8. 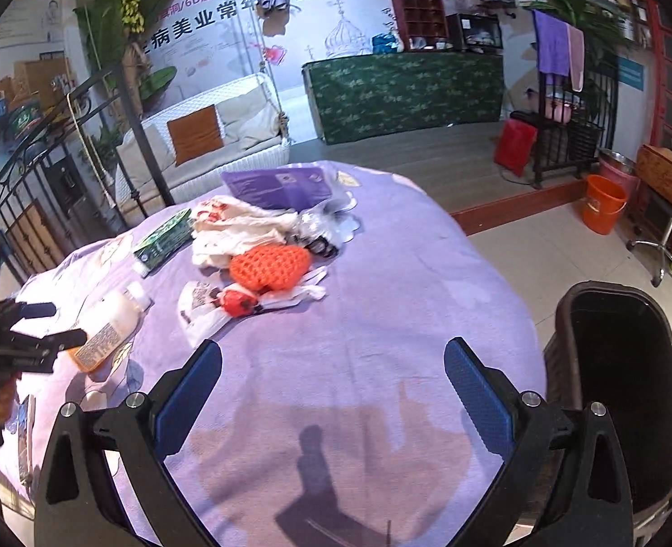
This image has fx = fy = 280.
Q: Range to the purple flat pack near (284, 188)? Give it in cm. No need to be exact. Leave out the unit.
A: 32
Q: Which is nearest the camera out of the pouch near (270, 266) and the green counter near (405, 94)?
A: pouch
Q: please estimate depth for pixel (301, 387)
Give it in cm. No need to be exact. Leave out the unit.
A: 19
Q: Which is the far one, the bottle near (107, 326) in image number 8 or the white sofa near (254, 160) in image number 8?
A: white sofa
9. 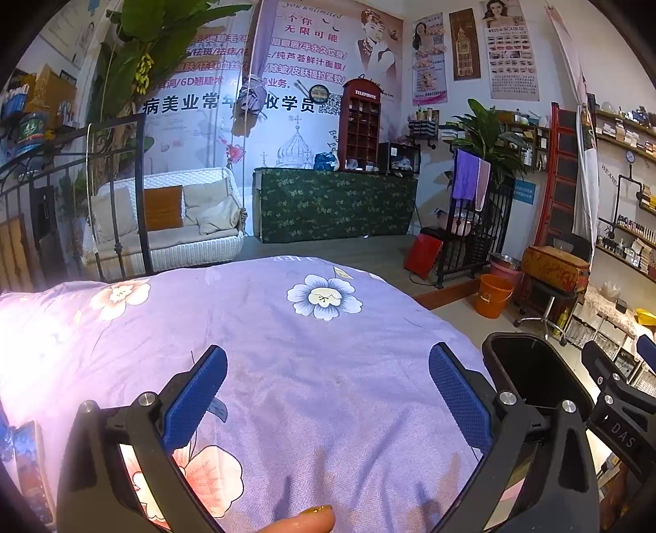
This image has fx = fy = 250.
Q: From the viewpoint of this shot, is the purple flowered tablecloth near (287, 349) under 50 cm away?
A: yes
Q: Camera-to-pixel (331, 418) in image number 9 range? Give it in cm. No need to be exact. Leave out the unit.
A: 23
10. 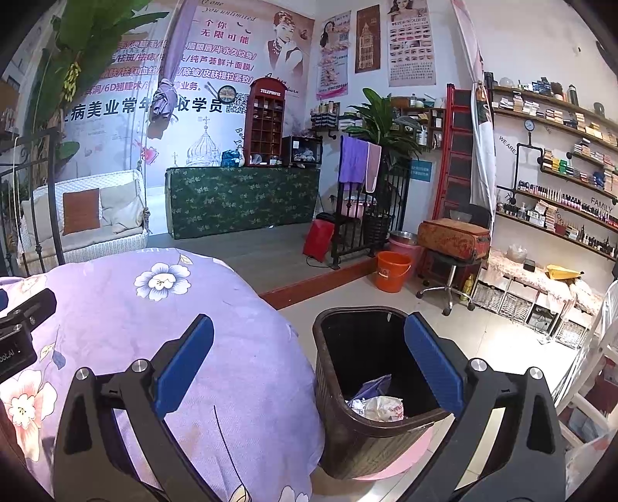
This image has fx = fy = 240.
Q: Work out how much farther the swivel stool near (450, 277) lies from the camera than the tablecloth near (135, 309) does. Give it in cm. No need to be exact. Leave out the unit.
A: 127
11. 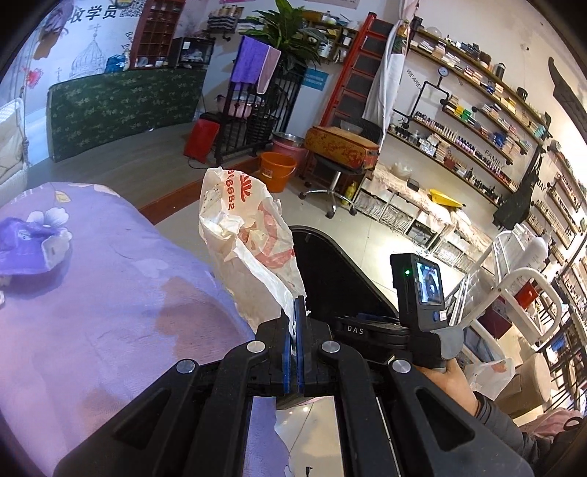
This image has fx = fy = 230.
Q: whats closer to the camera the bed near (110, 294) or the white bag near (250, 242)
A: white bag
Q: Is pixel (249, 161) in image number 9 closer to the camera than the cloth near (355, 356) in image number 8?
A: no
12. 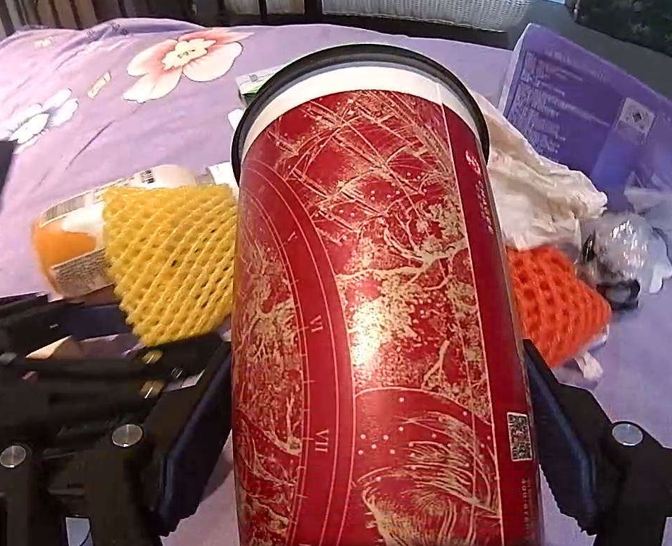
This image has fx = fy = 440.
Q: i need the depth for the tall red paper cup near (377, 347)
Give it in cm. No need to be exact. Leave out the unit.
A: 7
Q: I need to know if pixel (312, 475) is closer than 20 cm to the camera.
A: yes
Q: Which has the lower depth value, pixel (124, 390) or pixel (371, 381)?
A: pixel (371, 381)
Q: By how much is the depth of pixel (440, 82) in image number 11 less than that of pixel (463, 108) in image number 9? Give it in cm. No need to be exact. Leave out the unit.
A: 77
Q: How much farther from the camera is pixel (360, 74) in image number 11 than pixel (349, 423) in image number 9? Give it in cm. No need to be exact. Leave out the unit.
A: 121
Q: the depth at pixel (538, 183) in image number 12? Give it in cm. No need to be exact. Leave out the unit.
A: 22
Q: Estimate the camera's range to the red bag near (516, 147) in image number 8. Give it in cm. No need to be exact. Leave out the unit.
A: 123
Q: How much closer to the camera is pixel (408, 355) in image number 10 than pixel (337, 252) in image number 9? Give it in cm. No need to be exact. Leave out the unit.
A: 181
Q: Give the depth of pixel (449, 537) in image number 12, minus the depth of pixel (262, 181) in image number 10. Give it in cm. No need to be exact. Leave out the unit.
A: -250
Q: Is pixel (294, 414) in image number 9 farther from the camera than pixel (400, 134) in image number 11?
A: no
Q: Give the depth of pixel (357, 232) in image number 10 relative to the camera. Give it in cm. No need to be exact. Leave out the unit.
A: 211
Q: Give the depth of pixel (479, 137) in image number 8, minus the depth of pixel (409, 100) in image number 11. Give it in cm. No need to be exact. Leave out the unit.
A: 31
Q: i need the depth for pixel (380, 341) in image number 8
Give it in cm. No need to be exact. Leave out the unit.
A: 21
